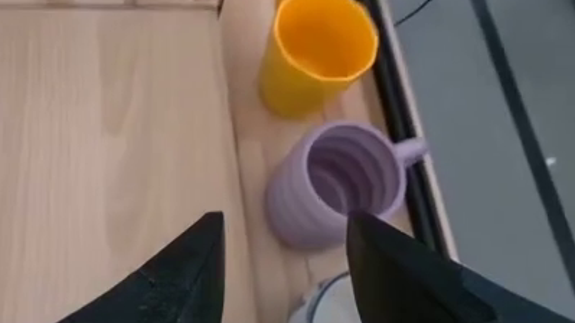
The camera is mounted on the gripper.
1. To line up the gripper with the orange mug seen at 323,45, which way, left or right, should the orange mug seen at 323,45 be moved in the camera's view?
left
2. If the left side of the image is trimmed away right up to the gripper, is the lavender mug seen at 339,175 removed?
no
